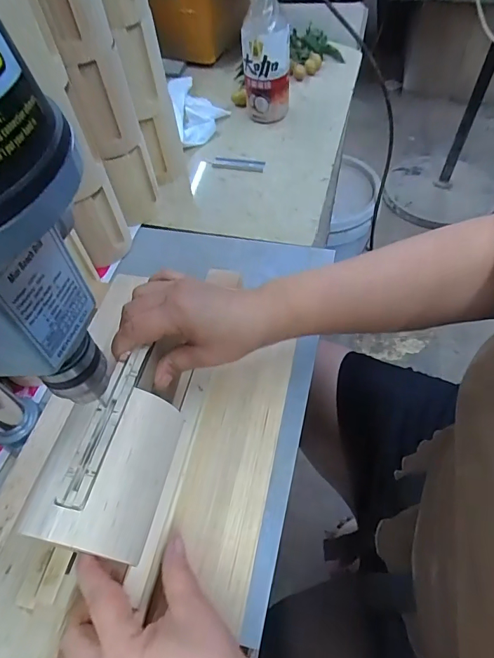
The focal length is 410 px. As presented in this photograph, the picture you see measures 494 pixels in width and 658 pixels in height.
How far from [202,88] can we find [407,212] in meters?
1.033

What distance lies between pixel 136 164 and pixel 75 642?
462 millimetres

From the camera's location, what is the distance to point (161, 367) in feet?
1.031

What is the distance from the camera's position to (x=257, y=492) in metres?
0.321

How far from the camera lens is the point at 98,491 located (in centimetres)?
24.5

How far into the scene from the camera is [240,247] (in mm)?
519

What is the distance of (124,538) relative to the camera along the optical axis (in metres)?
0.245

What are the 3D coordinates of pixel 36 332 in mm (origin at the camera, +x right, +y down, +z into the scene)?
(-84, 1, 165)

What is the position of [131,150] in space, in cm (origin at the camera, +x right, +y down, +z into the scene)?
(-13.5, -20.9, 48.3)

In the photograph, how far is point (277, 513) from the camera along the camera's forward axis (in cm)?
33.9

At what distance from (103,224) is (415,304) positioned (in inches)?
13.99

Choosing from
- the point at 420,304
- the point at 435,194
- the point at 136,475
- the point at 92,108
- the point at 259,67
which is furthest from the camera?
the point at 435,194

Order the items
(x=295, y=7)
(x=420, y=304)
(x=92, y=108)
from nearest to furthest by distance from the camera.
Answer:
(x=420, y=304) < (x=92, y=108) < (x=295, y=7)

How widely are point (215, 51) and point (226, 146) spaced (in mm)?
249

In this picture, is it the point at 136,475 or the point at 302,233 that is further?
the point at 302,233

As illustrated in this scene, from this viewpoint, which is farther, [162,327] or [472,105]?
[472,105]

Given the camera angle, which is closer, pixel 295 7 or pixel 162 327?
pixel 162 327

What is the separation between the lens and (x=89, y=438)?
26.2cm

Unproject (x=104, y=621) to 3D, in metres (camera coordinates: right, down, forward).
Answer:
(-0.078, 0.160, 0.226)

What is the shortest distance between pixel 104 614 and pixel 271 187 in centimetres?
50.7

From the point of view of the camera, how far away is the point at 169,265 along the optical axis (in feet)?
1.709

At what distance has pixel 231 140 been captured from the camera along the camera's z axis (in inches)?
25.82

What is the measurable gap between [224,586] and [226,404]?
0.135m
